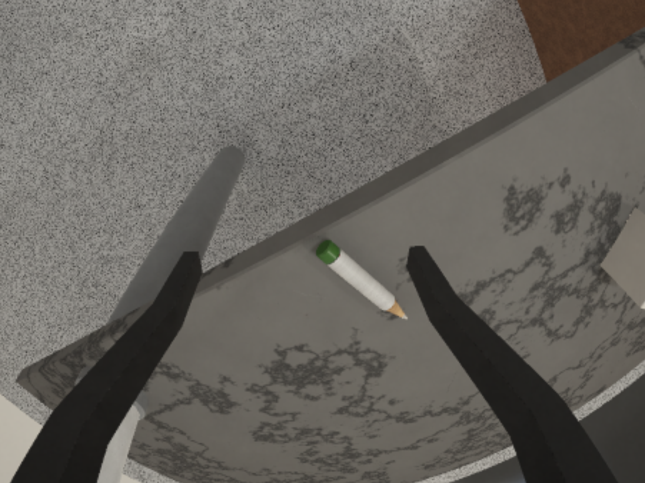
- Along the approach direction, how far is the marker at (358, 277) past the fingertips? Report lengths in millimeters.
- 62 millimetres
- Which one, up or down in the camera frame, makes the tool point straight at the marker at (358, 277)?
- down
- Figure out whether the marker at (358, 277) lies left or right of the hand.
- right
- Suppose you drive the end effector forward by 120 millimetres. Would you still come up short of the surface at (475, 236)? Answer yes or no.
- no
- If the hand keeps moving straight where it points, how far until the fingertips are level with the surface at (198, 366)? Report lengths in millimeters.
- 77 millimetres
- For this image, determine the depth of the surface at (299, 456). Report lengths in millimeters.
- 374 millimetres
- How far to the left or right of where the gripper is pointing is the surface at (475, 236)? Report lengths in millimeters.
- right: 118 millimetres
